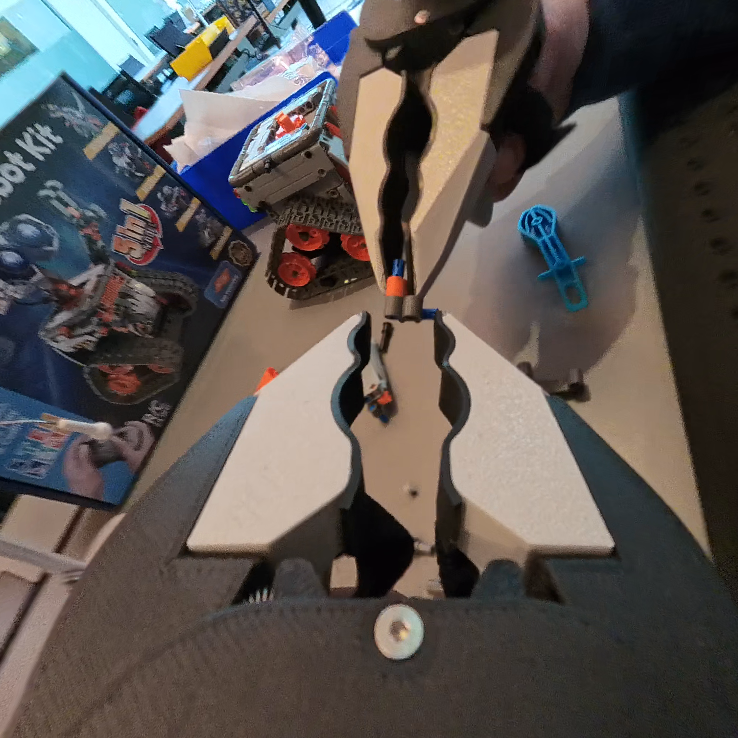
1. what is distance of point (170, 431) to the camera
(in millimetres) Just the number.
410
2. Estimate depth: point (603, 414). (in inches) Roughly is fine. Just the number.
7
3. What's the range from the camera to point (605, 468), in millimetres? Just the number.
72
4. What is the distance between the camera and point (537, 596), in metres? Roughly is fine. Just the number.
0.06
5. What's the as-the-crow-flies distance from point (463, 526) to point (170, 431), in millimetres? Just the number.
401
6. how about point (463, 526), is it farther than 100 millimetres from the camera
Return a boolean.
false
